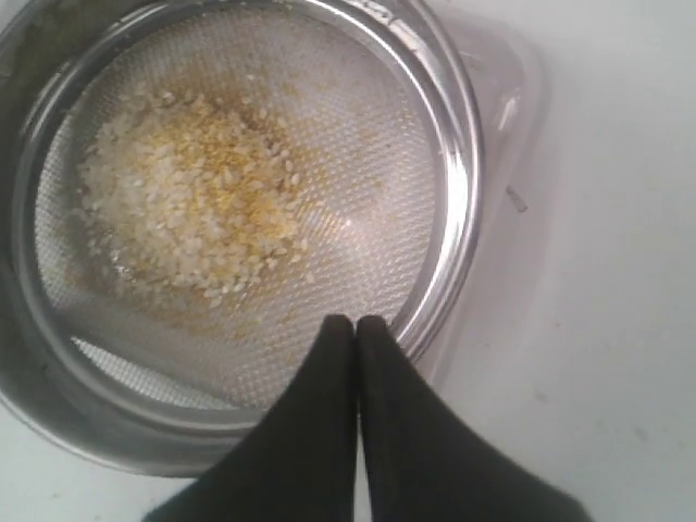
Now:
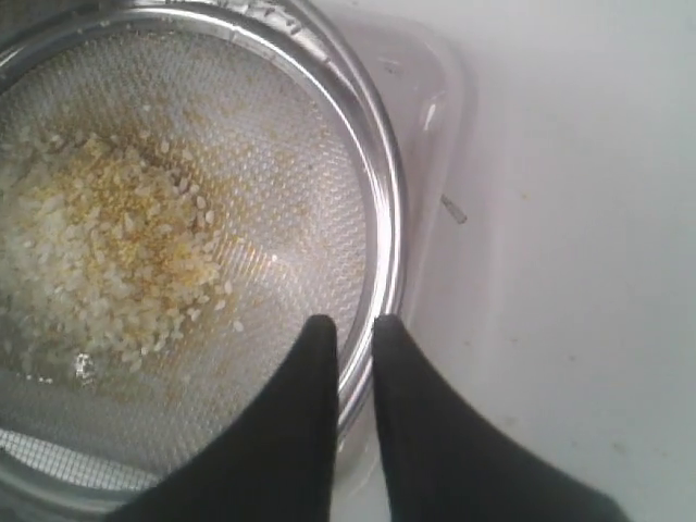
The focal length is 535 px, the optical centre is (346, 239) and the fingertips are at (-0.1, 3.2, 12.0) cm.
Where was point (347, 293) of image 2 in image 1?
[410, 262]
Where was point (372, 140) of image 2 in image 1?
[452, 125]
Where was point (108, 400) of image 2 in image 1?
[184, 330]
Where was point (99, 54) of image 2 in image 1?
[213, 25]
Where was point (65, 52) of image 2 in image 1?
[184, 21]
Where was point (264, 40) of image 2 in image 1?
[364, 27]
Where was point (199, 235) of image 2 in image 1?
[284, 194]
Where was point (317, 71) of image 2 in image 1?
[407, 59]
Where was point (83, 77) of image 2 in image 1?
[197, 44]
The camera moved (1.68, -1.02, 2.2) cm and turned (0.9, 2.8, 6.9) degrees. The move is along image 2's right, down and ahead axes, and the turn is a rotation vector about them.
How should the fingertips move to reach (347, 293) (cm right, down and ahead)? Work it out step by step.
Same point in image 1: (410, 262)
Lens distortion: small
With the camera's turn undone = (410, 262) rotated by (-0.9, -2.8, -6.9) degrees = (387, 264)
Disparity in x = 387 - 347 = 40 px
Pixels from centre = 387 - 346 = 41 px
Depth = (focal length * move right - pixels from centre * move ahead) / disparity = (535 * 1.68 - 41 * 2.2) / 40 = (898.8 - 90.2) / 40 = 808.6 / 40 = 20.2 cm
Right of the camera = (x - centre x) * depth / focal length = (347 - 346) * 20.2 / 535 = 0.0 cm
Down from the camera = (y - centre y) * depth / focal length = (293 - 239) * 20.2 / 535 = 2.0 cm
From the fingertips = (right, down, depth) - fingertips = (0.0, 2.0, 20.2) - (-0.1, 3.2, 12.0) = (0.1, -1.2, 8.2) cm
Between the fingers? no
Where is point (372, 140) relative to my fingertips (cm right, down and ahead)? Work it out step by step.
Same point in image 1: (452, 125)
Lens distortion: small
With the camera's turn undone = (452, 125) rotated by (-0.9, -2.8, -6.9) degrees = (411, 124)
Disparity in x = 411 - 372 = 39 px
Pixels from centre = 411 - 346 = 65 px
Depth = (focal length * move right - pixels from centre * move ahead) / disparity = (535 * 1.68 - 65 * 2.2) / 39 = (898.8 - 143) / 39 = 755.8 / 39 = 19.4 cm
Right of the camera = (x - centre x) * depth / focal length = (372 - 346) * 19.4 / 535 = 0.9 cm
Down from the camera = (y - centre y) * depth / focal length = (140 - 239) * 19.4 / 535 = -3.6 cm
From the fingertips = (right, down, depth) - fingertips = (0.9, -3.6, 19.4) - (-0.1, 3.2, 12.0) = (1.0, -6.8, 7.4) cm
Between the fingers? no
